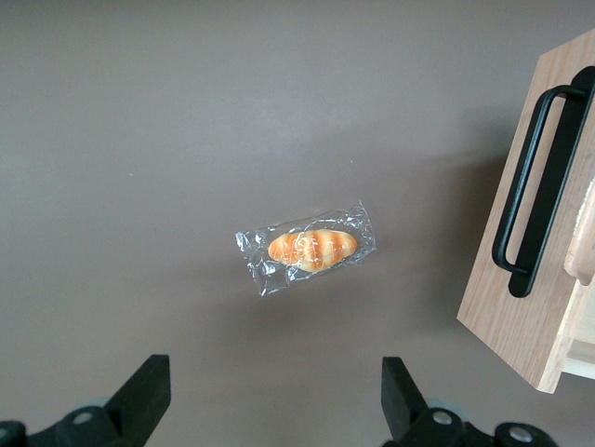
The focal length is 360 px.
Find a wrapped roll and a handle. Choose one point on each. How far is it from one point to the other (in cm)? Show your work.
Wrapped roll: pixel (311, 248), depth ≈ 52.3 cm
Handle: pixel (539, 186), depth ≈ 32.2 cm
Gap in the image plane ≈ 20.9 cm
Depth gap = 52.3 - 32.2 = 20.1 cm
Distance = sqrt(gap in the image plane^2 + depth gap^2) = sqrt(20.9^2 + 20.1^2) = 29.0 cm
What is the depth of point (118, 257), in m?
0.540
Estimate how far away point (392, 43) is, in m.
0.521
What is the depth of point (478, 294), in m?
0.390
